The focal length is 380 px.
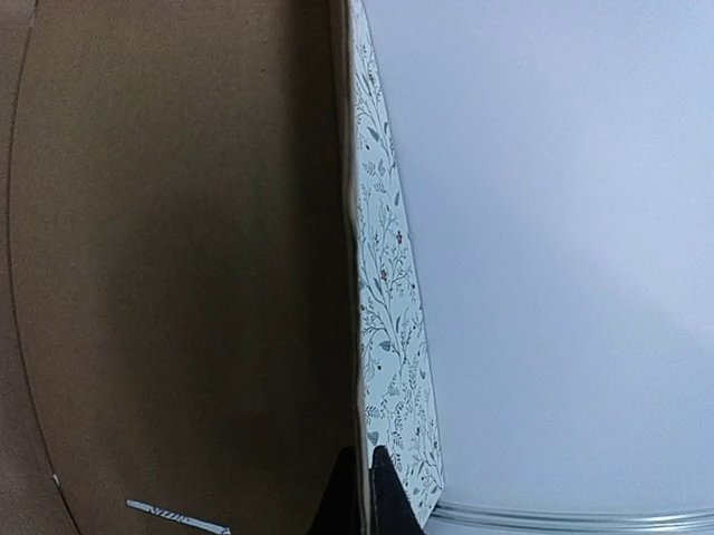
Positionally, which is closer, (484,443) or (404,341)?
(404,341)

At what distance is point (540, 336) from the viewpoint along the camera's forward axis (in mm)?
505

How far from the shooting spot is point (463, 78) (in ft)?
1.564

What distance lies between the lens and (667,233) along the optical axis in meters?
0.386

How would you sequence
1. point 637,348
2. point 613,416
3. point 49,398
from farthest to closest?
point 613,416
point 637,348
point 49,398

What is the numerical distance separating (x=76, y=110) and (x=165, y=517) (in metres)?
0.237

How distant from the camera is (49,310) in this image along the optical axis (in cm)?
15.7

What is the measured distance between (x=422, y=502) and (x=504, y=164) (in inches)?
19.30

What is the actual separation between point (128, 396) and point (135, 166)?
0.126 metres

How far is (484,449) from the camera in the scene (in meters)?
0.587

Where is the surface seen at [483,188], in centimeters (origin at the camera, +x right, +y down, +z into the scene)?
(17.3, -10.7, 50.3)

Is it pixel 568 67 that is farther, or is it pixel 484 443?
pixel 484 443

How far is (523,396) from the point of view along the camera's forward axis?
0.534 m

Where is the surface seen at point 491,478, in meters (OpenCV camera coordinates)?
(0.242, 0.388, 0.591)

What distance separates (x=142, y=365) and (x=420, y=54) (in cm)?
52.7

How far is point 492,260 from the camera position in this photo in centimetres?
51.9

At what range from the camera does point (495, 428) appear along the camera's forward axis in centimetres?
56.9

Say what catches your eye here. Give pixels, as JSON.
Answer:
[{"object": "cardboard", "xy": [167, 279]}]
